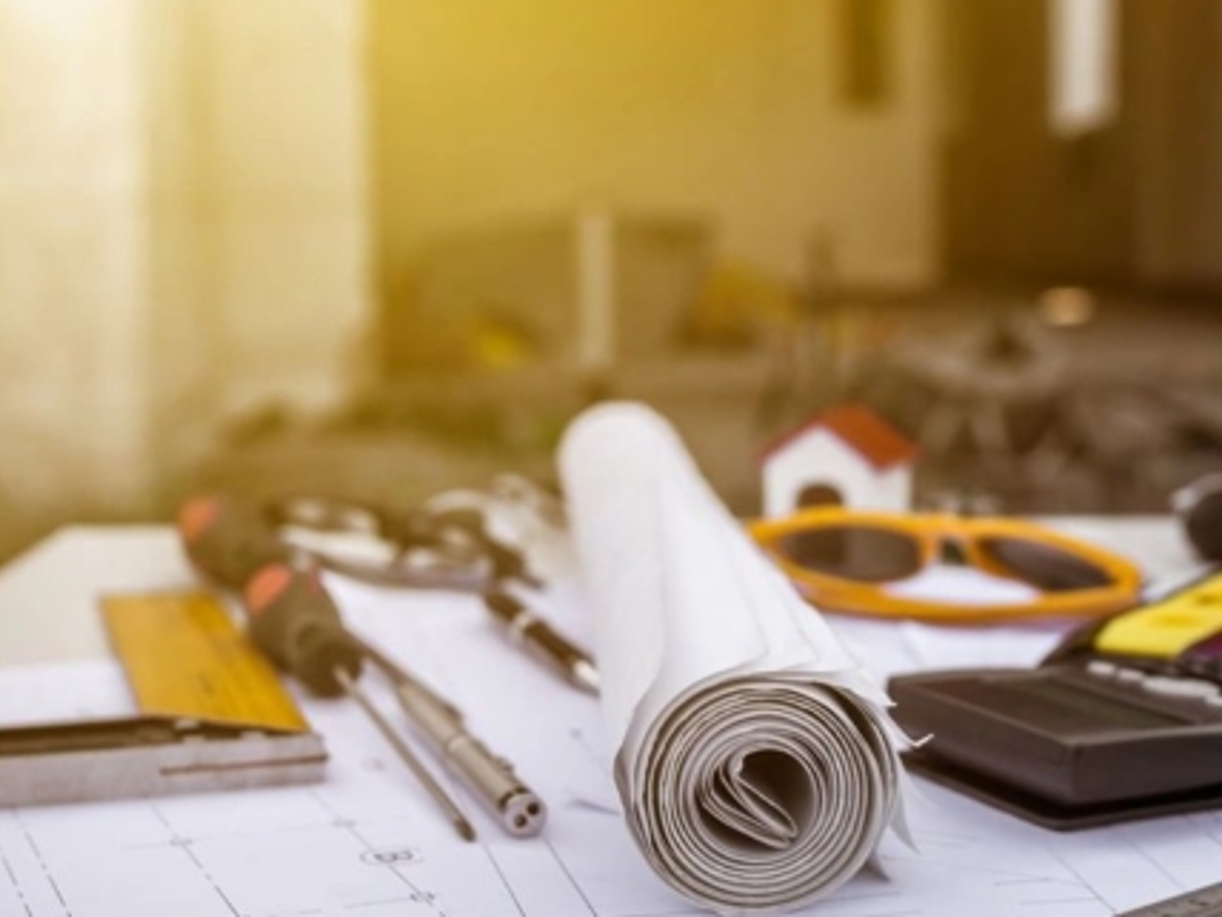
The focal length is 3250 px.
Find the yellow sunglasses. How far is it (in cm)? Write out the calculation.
Position in the image: (935, 547)
Opposite edges: (760, 547), (1140, 584)
Size in the image = √((1140 - 760)² + (584 - 547)²) = 382 px
Actual size ≈ 13.9 cm
Distance from the camera = focal length × actual size / size in the image = 3250 × 13.9 / 382 = 118.3 cm
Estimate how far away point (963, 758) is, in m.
0.889
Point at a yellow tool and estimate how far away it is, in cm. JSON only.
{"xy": [1203, 618], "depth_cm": 104.4}
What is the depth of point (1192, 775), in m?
0.865
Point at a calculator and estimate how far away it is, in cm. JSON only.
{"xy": [1206, 732], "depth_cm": 86.5}
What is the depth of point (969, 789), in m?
0.886
